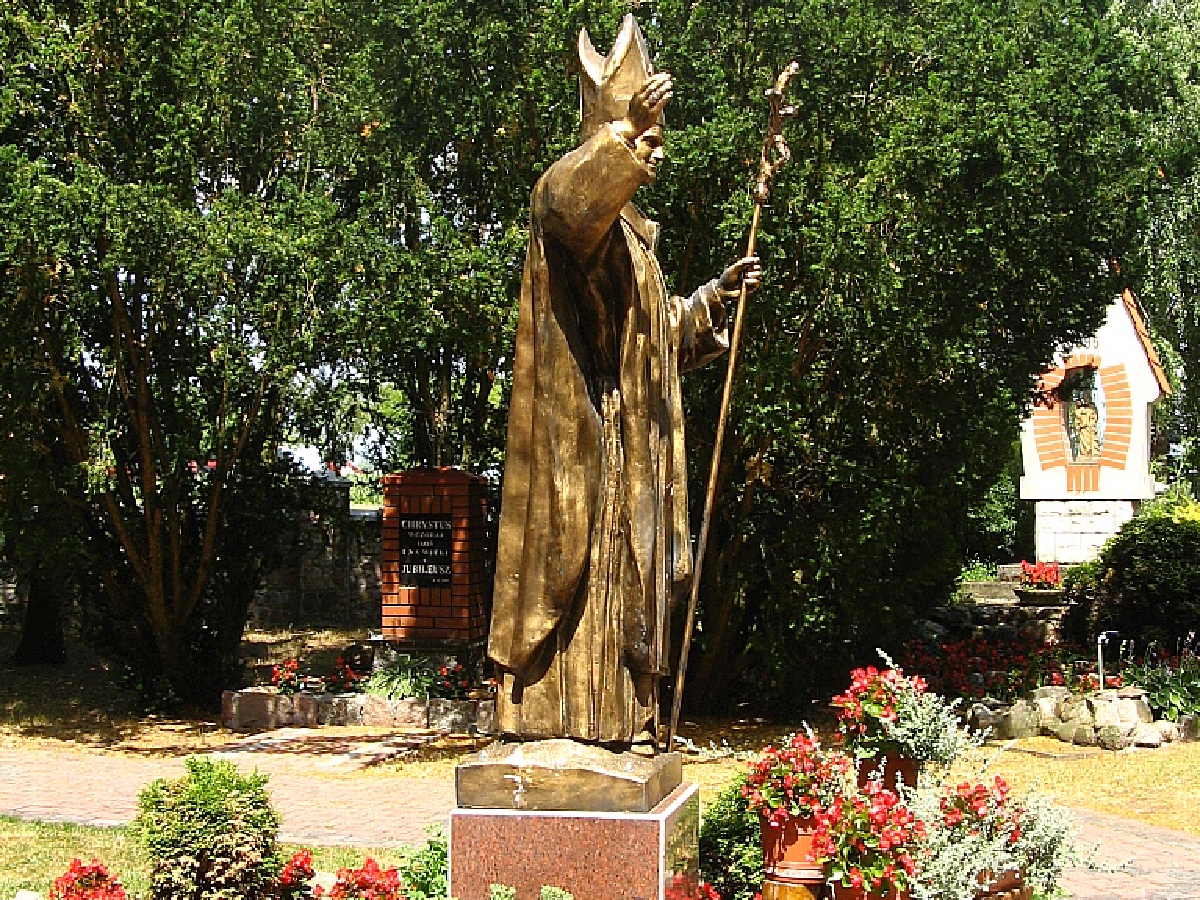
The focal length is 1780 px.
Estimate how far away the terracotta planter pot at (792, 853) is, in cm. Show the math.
Edge pixels: (794, 817), (794, 882)
Physical size ≈ 24.4 cm
Apparent size = 882 − 817 = 65 px
Depth = focal length × physical size ÷ apparent size = 1780 × 24.4 ÷ 65 = 668.2 cm
